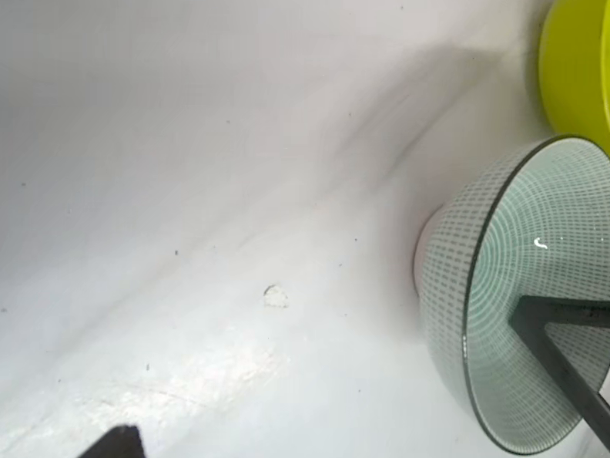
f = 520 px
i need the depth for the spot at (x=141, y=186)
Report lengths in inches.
6.6 inches
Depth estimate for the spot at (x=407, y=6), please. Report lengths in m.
0.206 meters
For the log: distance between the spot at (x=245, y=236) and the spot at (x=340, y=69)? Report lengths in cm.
6.8 centimeters
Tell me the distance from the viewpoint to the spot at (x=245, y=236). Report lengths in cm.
18.6 centimeters
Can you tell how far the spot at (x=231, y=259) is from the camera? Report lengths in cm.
18.5 centimeters
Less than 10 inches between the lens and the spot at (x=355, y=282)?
yes
